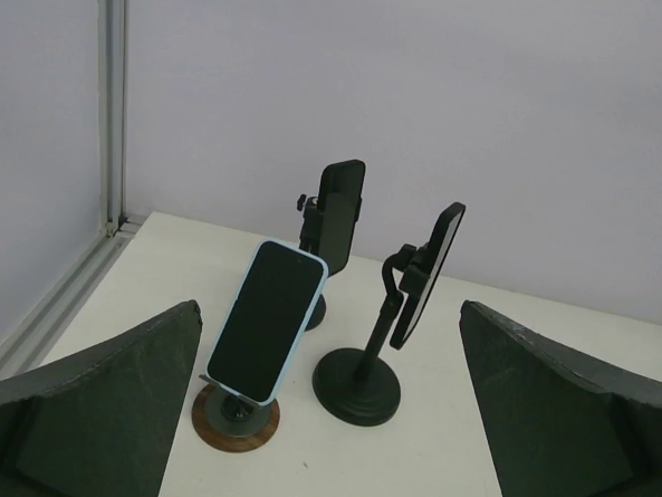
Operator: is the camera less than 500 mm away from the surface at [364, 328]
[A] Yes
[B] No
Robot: [B] No
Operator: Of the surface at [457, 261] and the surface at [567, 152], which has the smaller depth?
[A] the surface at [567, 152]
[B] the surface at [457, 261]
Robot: [A] the surface at [567, 152]
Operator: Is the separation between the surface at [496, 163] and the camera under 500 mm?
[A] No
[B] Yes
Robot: [A] No
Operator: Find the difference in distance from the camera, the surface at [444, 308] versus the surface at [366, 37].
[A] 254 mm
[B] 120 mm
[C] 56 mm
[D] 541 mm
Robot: [B] 120 mm
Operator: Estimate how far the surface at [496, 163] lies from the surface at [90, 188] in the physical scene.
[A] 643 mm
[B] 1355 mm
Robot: [A] 643 mm
